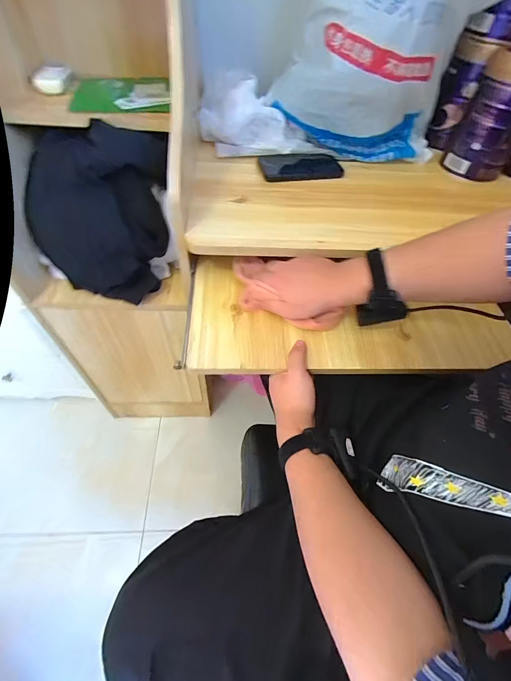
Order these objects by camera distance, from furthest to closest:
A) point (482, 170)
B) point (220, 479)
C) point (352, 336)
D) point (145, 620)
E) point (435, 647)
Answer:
1. point (220, 479)
2. point (482, 170)
3. point (352, 336)
4. point (145, 620)
5. point (435, 647)

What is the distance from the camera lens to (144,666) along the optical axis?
1.053 ft

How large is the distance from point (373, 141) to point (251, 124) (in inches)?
10.02

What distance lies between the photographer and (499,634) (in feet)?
0.658

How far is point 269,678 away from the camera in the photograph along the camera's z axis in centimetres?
30.4

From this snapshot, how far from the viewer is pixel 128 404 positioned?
38.16 inches

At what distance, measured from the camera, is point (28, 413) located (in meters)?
1.024

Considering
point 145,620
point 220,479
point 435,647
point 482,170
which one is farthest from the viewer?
point 220,479

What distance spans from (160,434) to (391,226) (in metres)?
0.894

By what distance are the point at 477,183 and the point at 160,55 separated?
29.59 inches

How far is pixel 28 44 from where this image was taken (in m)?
0.613

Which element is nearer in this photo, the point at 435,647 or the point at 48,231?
the point at 435,647

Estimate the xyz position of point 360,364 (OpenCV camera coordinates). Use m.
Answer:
(0.159, 0.036, 0.466)

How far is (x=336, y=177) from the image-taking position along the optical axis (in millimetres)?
628

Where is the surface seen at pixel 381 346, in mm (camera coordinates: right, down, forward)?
(199, 10, 486)

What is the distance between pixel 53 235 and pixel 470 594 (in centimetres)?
67.4

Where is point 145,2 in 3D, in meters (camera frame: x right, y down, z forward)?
(-0.216, -0.662, 0.603)

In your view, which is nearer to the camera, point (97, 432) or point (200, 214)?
point (200, 214)

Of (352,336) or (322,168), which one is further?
(322,168)

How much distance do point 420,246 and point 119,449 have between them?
102.5 cm

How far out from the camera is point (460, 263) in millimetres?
350

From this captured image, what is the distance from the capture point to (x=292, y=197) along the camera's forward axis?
57.9 cm

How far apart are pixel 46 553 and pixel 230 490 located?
1.645 feet
